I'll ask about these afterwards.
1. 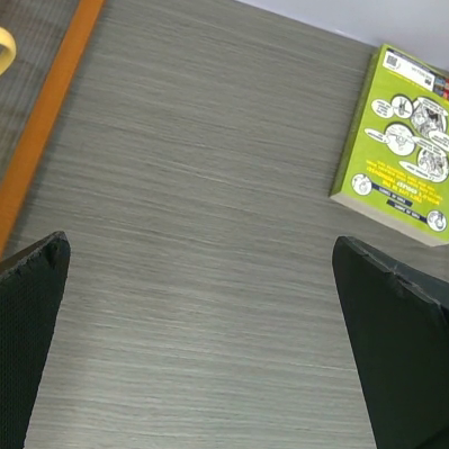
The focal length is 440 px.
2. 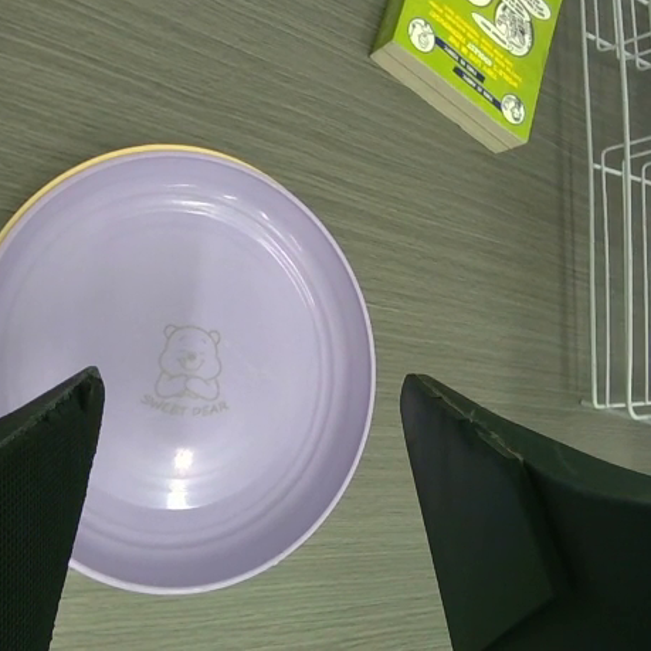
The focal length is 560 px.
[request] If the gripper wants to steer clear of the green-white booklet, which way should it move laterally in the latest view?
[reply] left
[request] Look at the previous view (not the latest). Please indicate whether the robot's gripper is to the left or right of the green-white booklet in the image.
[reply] left
